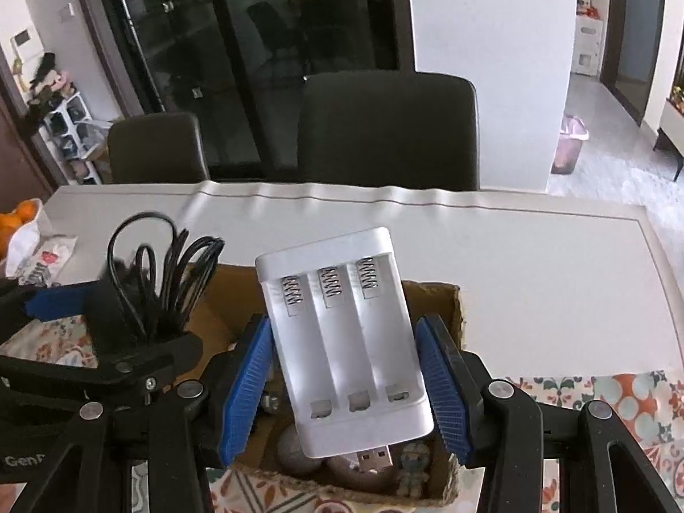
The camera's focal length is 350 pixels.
The true width of the white battery charger is forty-five millimetres.
Of the cardboard box at column 233, row 297 and the white battery charger, the shallower in depth is the white battery charger.
